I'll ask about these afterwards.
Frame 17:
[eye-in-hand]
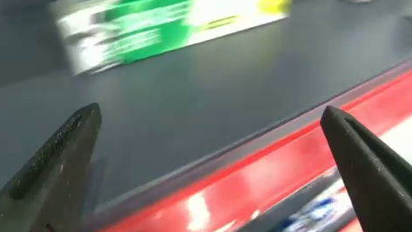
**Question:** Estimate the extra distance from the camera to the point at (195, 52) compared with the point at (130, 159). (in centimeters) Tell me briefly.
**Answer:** 10.5 cm behind.

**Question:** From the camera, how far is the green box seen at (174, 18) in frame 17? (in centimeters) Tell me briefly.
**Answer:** About 25.4 cm from the camera.

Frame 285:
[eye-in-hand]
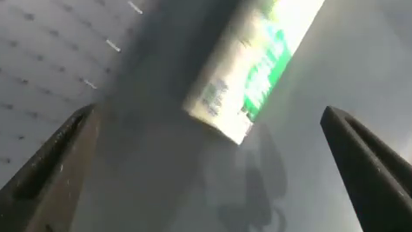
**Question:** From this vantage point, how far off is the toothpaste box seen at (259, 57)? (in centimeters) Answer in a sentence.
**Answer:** The camera is 23.7 cm from the toothpaste box seen at (259, 57).

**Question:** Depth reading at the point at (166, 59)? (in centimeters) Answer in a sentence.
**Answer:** That's 31.9 cm.

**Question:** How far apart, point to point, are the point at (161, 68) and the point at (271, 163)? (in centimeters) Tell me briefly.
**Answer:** Straight line: 15.7 cm.

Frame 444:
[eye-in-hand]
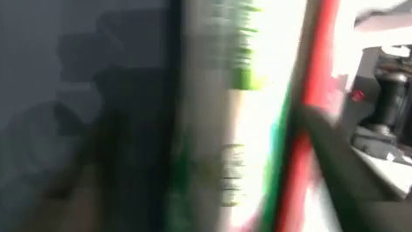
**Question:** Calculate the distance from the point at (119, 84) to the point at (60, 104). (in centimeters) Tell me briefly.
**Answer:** Roughly 3.2 cm in a straight line.

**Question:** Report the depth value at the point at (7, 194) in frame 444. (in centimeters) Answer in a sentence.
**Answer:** The camera is 14.5 cm from the point at (7, 194) in frame 444.

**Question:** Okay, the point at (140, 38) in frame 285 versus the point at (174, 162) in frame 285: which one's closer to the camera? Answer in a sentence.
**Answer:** The point at (174, 162) in frame 285 is closest.

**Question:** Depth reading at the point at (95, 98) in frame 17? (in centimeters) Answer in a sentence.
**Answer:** It's about 20.4 cm away.

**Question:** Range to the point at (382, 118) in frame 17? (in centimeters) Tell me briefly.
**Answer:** Roughly 25.2 cm from the viewpoint.

